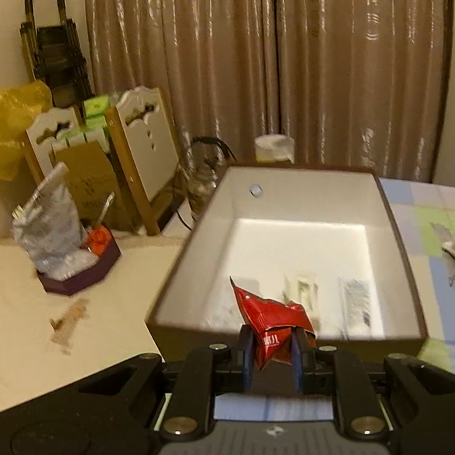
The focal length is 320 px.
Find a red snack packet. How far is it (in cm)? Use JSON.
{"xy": [272, 317], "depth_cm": 14.7}
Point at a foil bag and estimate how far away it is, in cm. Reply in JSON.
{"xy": [53, 240], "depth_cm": 86.1}
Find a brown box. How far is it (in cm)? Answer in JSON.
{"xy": [405, 257], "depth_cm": 32.3}
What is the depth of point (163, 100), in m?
1.142
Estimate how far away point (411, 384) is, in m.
0.073
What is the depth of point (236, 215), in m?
0.580
